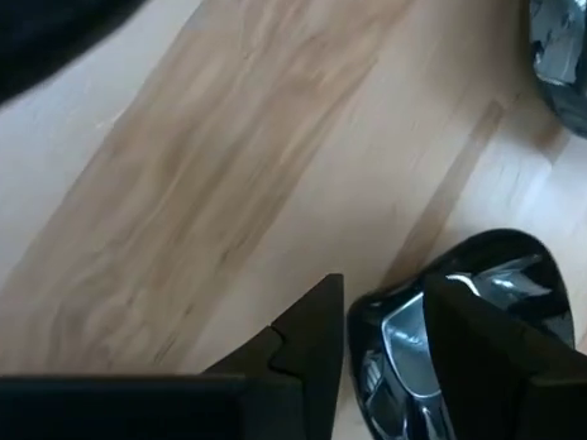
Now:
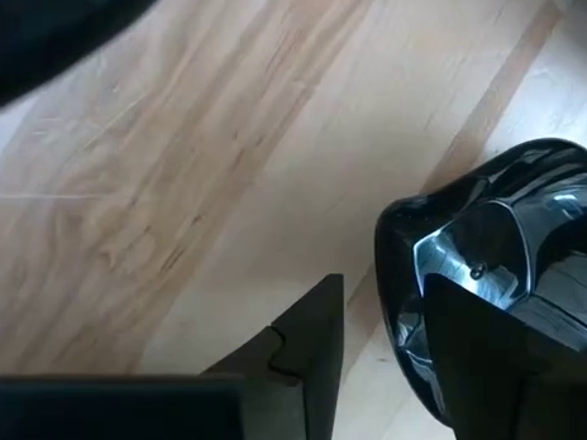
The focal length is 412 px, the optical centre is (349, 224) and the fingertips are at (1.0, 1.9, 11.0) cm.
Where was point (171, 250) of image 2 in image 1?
[164, 341]
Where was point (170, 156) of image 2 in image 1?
[162, 259]
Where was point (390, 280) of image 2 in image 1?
[361, 355]
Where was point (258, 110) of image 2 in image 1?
[242, 213]
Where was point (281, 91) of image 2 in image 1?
[263, 195]
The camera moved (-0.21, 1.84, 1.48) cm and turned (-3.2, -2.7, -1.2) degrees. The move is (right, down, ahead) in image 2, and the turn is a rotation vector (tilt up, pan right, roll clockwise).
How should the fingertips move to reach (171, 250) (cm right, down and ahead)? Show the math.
Same point in image 1: (164, 341)
Lens distortion: small
With the camera's turn undone = (164, 341) rotated by (3.2, 2.7, 1.2) degrees = (187, 311)
Disparity in y = 311 - 250 = 61 px
Pixels from centre = 311 - 224 = 87 px
Depth = (focal length · move down - pixels from centre · move ahead) / disparity = (412 · 1.84 - 87 · 1.48) / 61 = (758.08 - 128.76) / 61 = 629.32 / 61 = 10.3 cm
Right of the camera = (x - centre x) · depth / focal length = (171 - 349) · 10.3 / 412 = -4.5 cm
Down from the camera = (y - centre y) · depth / focal length = (250 - 224) · 10.3 / 412 = 0.7 cm
From the fingertips = (right, down, depth) - fingertips = (-4.5, 0.7, 10.3) - (1.0, 1.9, 11.0) = (-5.5, -1.2, -0.7) cm
Between the fingers? no
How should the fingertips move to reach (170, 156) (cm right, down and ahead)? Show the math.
Same point in image 1: (162, 259)
Lens distortion: small
With the camera's turn undone = (162, 259) rotated by (3.2, 2.7, 1.2) degrees = (185, 232)
Disparity in y = 232 - 156 = 76 px
Pixels from centre = 232 - 224 = 8 px
Depth = (focal length · move down - pixels from centre · move ahead) / disparity = (412 · 1.84 - 8 · 1.48) / 76 = (758.08 - 11.84) / 76 = 746.24 / 76 = 9.8 cm
Right of the camera = (x - centre x) · depth / focal length = (170 - 349) · 9.8 / 412 = -4.3 cm
Down from the camera = (y - centre y) · depth / focal length = (156 - 224) · 9.8 / 412 = -1.6 cm
From the fingertips = (right, down, depth) - fingertips = (-4.3, -1.6, 9.8) - (1.0, 1.9, 11.0) = (-5.3, -3.5, -1.2) cm
Between the fingers? no
